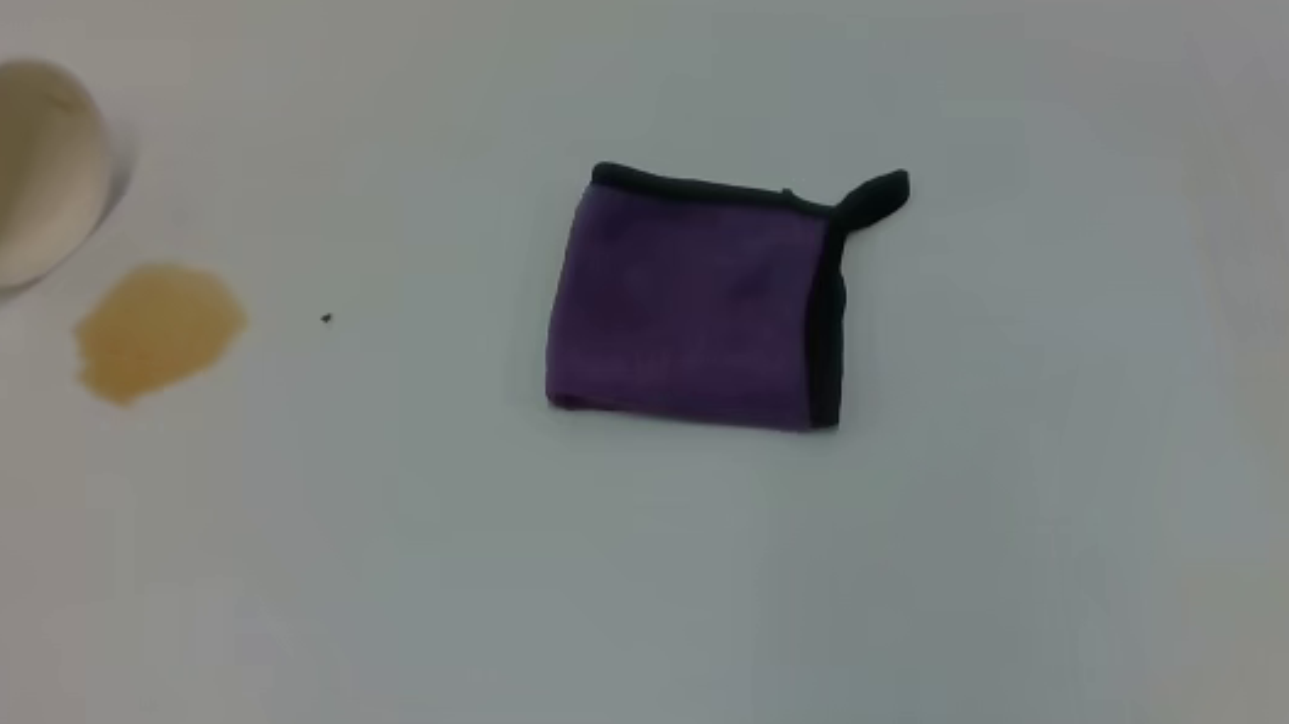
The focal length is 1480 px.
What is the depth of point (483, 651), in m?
0.520
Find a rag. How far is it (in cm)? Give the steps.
Position in the image: (693, 297)
Edge pixels: (560, 275), (845, 301)
Size in the image = √((845 - 560)² + (301 - 275)²) = 286 px
Real size ≈ 11.4 cm
Depth = focal length × real size / size in the image = 1480 × 11.4 / 286 = 59.0 cm
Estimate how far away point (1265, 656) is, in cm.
52.1
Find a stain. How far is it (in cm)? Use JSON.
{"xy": [157, 331], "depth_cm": 59.3}
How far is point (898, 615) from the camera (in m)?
0.528
